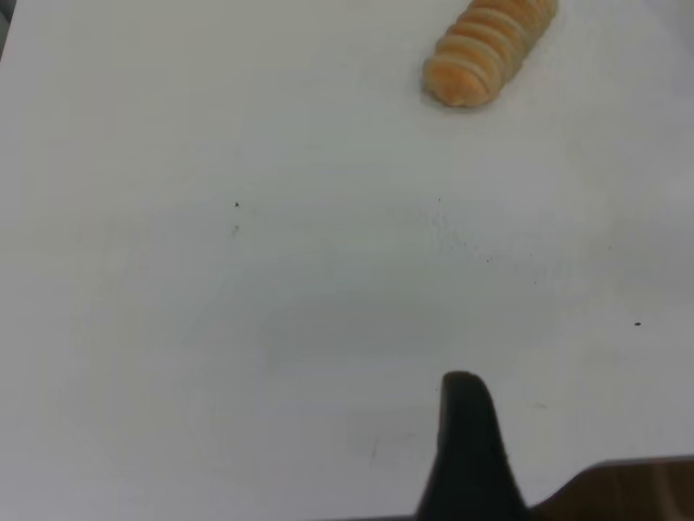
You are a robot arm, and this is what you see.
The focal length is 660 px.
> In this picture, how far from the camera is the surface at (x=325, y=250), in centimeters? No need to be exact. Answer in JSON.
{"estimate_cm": 49}
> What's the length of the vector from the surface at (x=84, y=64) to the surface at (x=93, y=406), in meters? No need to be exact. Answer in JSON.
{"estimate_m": 0.31}
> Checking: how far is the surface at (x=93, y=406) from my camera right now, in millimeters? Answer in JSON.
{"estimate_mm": 438}
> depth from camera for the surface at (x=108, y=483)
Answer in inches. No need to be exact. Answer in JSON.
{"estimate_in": 16}
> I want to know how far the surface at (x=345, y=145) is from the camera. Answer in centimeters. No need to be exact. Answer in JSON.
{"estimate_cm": 53}
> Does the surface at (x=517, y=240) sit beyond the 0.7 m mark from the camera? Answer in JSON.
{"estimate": false}
